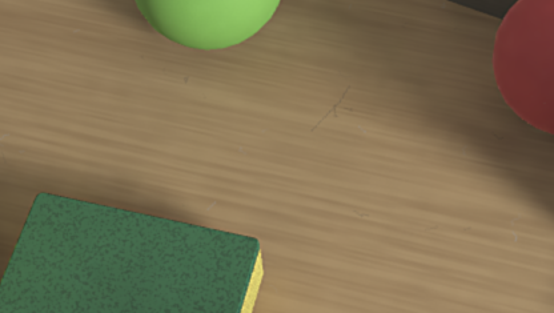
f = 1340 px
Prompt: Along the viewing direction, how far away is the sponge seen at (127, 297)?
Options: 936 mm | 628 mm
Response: 628 mm

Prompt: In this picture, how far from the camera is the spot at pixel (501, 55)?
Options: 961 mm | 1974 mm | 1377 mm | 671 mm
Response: 671 mm

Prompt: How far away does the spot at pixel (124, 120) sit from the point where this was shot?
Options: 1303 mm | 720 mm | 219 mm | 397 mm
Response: 720 mm

